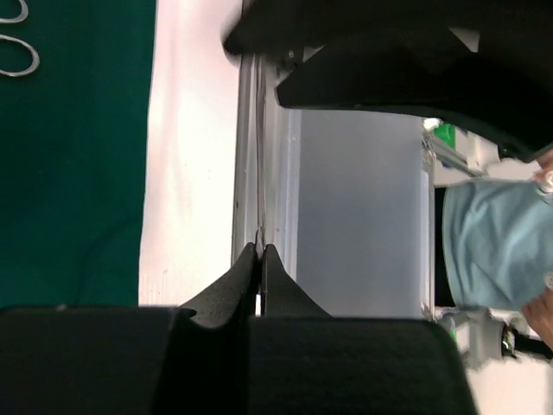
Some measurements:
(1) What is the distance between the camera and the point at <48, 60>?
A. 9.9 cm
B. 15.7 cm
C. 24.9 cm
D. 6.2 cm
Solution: C. 24.9 cm
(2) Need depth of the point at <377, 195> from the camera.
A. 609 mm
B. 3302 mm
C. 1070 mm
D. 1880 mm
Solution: A. 609 mm
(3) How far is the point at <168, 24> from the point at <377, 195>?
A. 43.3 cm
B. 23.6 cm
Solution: A. 43.3 cm
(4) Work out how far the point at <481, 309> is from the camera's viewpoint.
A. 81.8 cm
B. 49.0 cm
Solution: A. 81.8 cm
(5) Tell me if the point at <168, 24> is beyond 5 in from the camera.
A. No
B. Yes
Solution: B. Yes
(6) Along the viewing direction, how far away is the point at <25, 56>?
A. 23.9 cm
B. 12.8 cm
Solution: A. 23.9 cm
